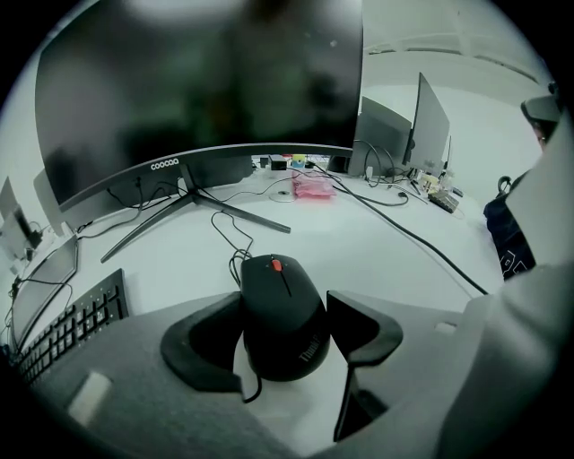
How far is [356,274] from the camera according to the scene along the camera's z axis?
0.14 metres

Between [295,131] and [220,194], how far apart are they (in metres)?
0.24

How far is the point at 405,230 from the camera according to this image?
20.6cm

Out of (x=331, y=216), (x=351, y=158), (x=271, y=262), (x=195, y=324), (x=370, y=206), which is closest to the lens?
(x=195, y=324)

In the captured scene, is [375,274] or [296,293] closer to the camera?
[296,293]

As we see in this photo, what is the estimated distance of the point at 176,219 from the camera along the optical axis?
8.53 inches

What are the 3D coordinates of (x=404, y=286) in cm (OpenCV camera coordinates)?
(14.5, 7.2, 12.7)

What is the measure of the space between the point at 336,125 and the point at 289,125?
8.5cm

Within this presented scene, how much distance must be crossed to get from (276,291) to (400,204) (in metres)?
0.42

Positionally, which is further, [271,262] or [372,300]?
[271,262]

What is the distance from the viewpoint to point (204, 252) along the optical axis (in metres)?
0.16

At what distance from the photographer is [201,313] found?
62 mm

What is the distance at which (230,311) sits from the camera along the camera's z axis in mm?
82

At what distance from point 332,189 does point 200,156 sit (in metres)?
0.28

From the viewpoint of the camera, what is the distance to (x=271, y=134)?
6.67 inches

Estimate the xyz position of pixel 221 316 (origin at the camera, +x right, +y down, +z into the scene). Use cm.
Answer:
(-4.1, 5.7, 7.2)

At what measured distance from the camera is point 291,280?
108 mm

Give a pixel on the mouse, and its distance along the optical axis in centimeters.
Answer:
[282, 314], 8.7 centimeters
